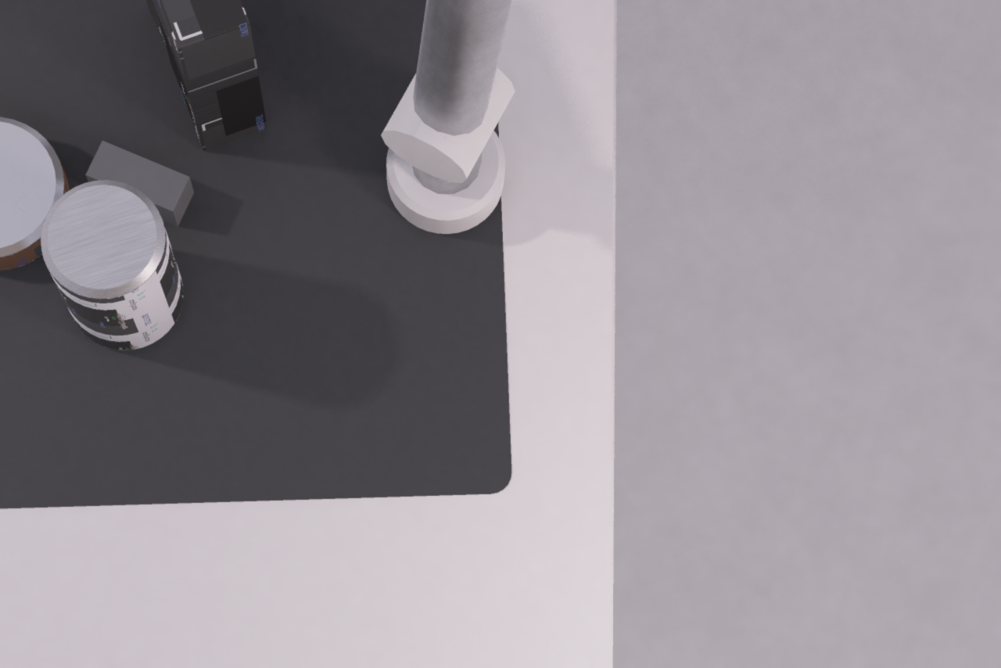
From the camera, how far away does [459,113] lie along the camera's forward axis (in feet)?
4.299

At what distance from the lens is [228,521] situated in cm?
143.5

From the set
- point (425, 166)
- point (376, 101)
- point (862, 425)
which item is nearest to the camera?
point (425, 166)

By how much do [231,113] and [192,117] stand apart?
2.8 cm

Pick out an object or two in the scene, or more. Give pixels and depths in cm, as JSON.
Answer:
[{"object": "can", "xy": [113, 264], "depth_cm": 134.3}]

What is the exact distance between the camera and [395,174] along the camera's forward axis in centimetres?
145.2

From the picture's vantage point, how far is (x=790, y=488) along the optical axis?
215.0 centimetres

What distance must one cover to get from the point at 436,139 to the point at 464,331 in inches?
6.30

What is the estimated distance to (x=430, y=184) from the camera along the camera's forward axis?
1441mm

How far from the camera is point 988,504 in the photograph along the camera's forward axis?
84.74 inches

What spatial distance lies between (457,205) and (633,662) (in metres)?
0.758

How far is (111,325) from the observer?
139.6 cm

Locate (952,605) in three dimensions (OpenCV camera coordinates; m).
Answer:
(0.380, 0.228, 2.130)

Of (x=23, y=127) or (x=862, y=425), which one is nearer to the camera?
(x=23, y=127)

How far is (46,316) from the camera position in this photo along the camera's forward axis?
1.460 metres

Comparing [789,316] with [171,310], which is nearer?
[171,310]

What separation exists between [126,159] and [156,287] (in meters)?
0.115

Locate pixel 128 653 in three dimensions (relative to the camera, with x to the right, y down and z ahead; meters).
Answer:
(-0.208, 0.179, 1.415)
